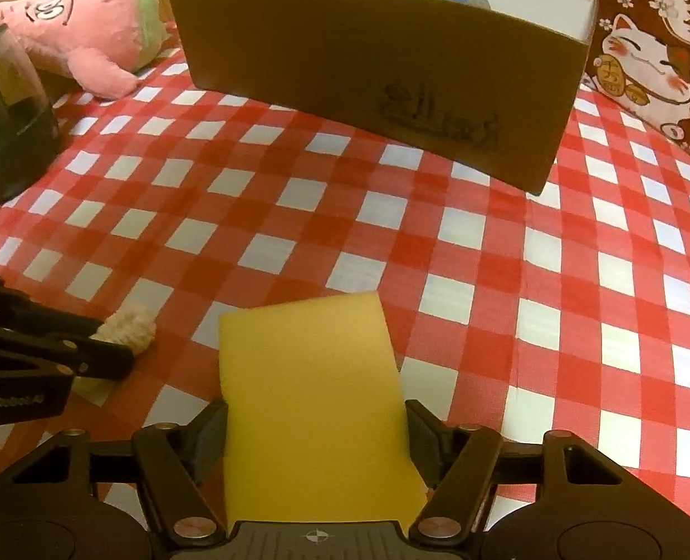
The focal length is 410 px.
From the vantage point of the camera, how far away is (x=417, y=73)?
247 millimetres

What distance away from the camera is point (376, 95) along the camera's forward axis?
0.917 ft

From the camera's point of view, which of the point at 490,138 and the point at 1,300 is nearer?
the point at 1,300

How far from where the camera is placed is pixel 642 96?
1.051ft

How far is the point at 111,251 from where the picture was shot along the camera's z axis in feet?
0.82

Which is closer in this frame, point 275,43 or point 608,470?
point 608,470

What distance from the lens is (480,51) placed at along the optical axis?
0.691ft

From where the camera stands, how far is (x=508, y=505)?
0.467ft

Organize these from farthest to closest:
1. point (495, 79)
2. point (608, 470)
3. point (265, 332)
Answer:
point (495, 79) > point (265, 332) > point (608, 470)

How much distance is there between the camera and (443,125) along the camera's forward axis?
0.882ft

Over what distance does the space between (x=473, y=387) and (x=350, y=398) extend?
83 millimetres

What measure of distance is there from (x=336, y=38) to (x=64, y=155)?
27.8 cm

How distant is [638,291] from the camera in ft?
0.71

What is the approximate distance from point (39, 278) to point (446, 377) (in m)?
0.27

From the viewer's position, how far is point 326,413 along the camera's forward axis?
0.424 ft

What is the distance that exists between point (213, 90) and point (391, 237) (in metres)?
0.25

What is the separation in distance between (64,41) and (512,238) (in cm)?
46.3

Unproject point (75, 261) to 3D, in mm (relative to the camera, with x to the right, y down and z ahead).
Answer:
(-186, -16, 246)

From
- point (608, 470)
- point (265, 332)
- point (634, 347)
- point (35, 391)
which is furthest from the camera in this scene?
point (634, 347)

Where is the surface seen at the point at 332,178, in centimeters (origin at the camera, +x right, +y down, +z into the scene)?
(-0.8, -7.0, 27.9)

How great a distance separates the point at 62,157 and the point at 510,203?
39.5cm

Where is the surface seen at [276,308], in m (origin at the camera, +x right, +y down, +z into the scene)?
(-0.025, 0.010, 0.153)

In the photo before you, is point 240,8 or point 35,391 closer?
point 35,391
